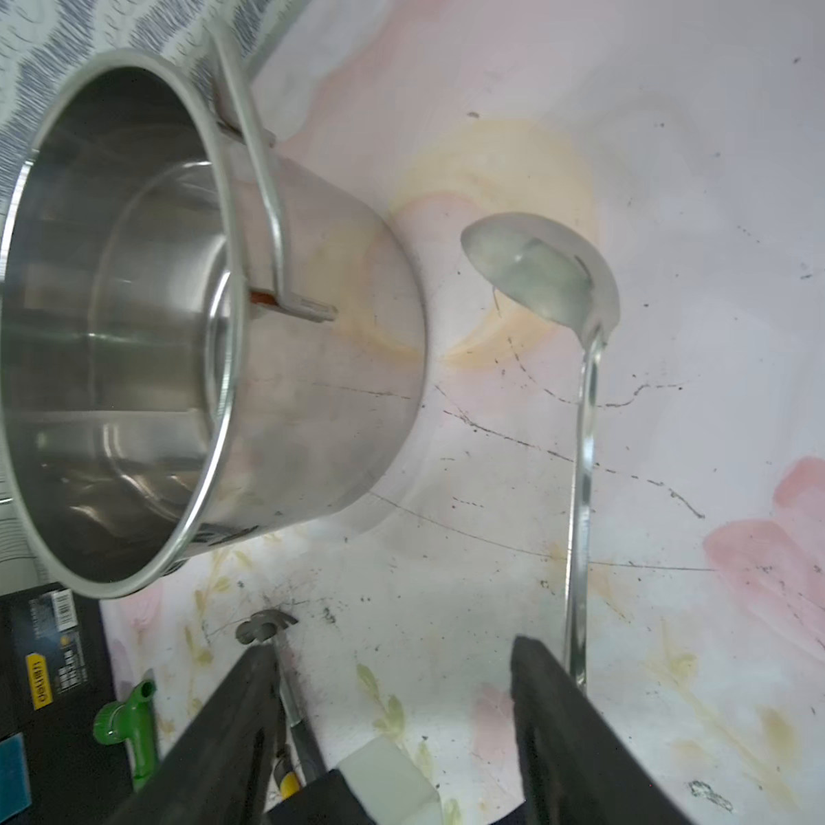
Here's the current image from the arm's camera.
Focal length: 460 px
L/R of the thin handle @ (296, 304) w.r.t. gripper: Left.
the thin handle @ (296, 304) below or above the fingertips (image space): Above.
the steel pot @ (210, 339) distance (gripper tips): 40.5 centimetres.
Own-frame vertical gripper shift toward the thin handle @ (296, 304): Up.
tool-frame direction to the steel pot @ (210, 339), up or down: Down.
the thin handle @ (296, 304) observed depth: 20.3 centimetres.
